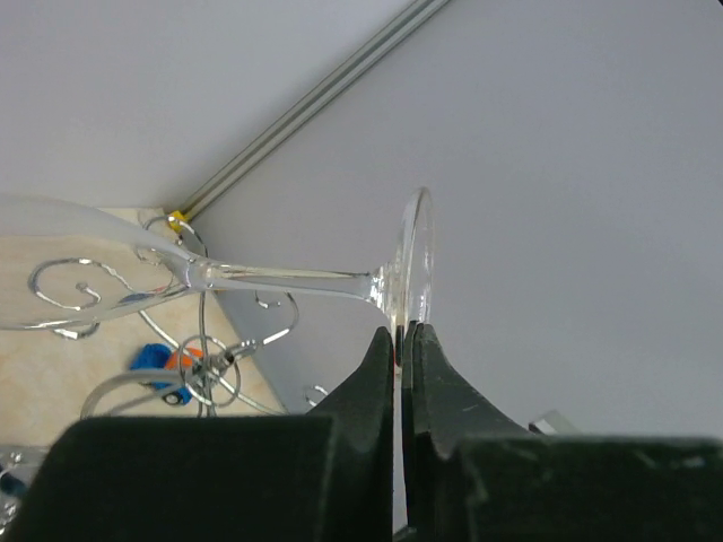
1. Can you tell me which is farther away, pixel x=388, y=166 or pixel x=707, y=194? Use a full sentence.
As for pixel x=388, y=166 and pixel x=707, y=194, the farther away is pixel x=388, y=166.
2. Guess how far pixel x=208, y=88 is from the lens. Roughly is fine. Use a full sentence.
Looking through the camera, pixel x=208, y=88 is about 72 centimeters away.
3. Is pixel x=34, y=360 or is pixel x=489, y=72 the farther one from the camera? Use a full sentence.
Comparing how far pixel x=34, y=360 and pixel x=489, y=72 are from the camera, the farther is pixel x=489, y=72.
4. Say how far pixel x=34, y=360 is from pixel x=208, y=88. Roughly is fine. Use a full sentence.
Going straight from pixel x=34, y=360 to pixel x=208, y=88 covers 42 centimeters.
5. How far is pixel x=668, y=177 from me, looking through this camera? Roughly is fine. Use a full sentence.
The camera is separated from pixel x=668, y=177 by 68 centimeters.
6. Camera-to-pixel x=242, y=47 range? Roughly is fine. Use a full sentence.
Seen from the camera, pixel x=242, y=47 lies at a depth of 68 centimeters.
7. Between pixel x=707, y=194 and pixel x=489, y=72, how far is it? Roughly is fine. Use a full sentence.
The 3D distance between pixel x=489, y=72 and pixel x=707, y=194 comes to 38 centimeters.
